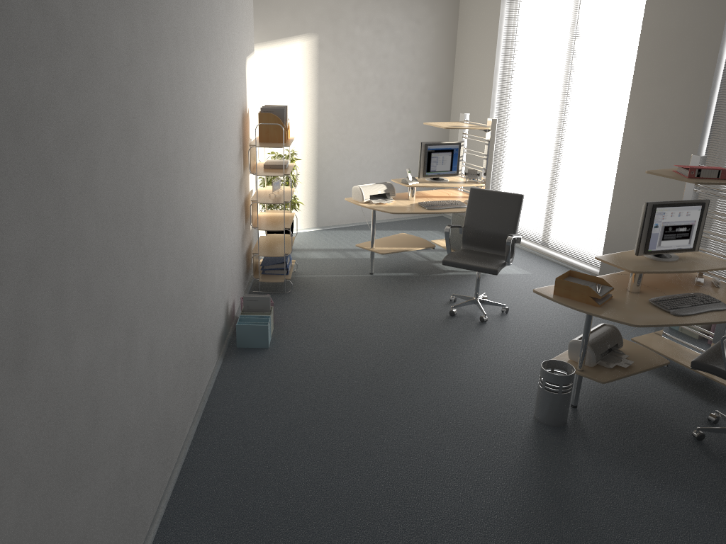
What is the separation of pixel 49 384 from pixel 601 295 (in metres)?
3.19

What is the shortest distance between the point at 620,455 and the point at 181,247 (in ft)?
9.25

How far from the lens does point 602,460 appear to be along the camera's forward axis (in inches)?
144

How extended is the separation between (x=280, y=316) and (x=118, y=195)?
3.03m

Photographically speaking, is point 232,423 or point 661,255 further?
point 661,255

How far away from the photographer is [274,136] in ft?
18.4

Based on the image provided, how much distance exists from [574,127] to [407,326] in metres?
3.04

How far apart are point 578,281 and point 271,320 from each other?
237cm

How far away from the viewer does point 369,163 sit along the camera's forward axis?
8.05 meters

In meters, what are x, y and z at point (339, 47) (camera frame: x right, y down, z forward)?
(-0.27, -2.64, 7.37)

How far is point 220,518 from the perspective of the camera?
3.13 meters

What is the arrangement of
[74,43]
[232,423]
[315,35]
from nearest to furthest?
1. [74,43]
2. [232,423]
3. [315,35]

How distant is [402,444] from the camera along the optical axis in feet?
12.3

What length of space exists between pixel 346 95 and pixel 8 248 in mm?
6323

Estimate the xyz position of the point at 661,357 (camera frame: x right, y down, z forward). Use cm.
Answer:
(205, 59, 433)

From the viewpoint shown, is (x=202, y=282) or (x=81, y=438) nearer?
(x=81, y=438)

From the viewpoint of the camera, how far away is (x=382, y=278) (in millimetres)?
6392

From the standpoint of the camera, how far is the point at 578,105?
6570 millimetres

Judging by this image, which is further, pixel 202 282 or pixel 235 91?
pixel 235 91

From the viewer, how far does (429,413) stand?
4.08 metres

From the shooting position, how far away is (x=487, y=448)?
375cm

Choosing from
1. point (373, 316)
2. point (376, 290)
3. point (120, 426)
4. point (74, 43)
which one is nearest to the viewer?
point (74, 43)

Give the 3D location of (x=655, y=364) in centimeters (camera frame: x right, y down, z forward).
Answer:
(196, 62, 422)
